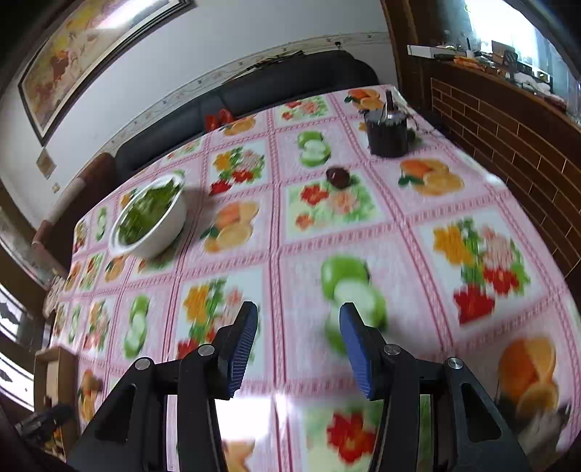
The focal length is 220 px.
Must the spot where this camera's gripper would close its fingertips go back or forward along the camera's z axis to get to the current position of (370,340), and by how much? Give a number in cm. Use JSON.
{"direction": "back", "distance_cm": 4.7}

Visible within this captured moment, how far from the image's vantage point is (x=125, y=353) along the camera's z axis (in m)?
0.189

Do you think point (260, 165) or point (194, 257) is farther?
point (260, 165)

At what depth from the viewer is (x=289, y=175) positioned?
29.5 cm

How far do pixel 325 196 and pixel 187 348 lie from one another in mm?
216

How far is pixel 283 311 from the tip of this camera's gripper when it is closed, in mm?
52

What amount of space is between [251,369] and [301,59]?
1.454 metres

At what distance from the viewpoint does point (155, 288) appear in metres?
0.236

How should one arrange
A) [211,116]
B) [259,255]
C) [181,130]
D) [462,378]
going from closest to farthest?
[462,378]
[259,255]
[211,116]
[181,130]

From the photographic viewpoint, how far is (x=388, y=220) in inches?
7.80

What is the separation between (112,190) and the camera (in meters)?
1.227

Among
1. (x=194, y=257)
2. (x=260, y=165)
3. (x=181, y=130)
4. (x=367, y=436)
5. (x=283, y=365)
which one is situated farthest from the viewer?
(x=181, y=130)

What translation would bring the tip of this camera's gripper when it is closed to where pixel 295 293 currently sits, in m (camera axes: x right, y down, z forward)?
(-0.002, 0.000, 0.055)

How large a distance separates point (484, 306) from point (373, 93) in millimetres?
421

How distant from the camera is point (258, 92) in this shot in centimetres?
101.1

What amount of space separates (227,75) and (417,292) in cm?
158.3

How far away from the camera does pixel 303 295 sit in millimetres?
181

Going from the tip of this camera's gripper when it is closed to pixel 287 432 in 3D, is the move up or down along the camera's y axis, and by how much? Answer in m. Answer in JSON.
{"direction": "down", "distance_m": 0.091}

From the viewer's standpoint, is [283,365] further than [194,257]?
No

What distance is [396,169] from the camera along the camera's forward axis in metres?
0.241

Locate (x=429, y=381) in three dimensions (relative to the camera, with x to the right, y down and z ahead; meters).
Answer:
(0.049, 0.048, 0.061)

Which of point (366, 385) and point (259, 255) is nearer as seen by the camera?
point (366, 385)

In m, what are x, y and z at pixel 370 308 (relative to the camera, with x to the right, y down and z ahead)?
(0.056, 0.044, 0.158)

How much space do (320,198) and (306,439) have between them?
0.233m

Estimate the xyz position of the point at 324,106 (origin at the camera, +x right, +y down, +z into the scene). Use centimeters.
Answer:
(5.1, -25.9, 34.2)

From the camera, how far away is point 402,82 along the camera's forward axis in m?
0.967

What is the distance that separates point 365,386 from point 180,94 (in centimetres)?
172.6
